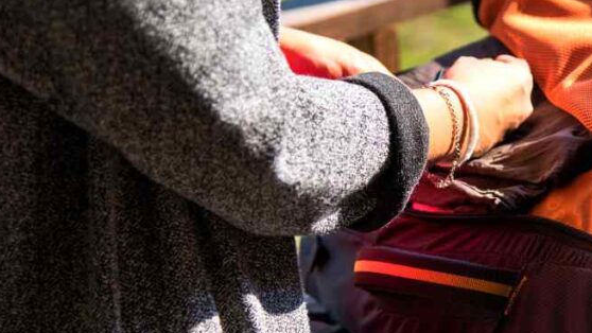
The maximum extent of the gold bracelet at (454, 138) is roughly 0.07 metres.
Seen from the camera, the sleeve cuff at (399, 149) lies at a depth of 1.22 metres.
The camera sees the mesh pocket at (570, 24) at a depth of 1.51 metres.
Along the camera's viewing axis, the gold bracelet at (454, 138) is 1.34 metres out.
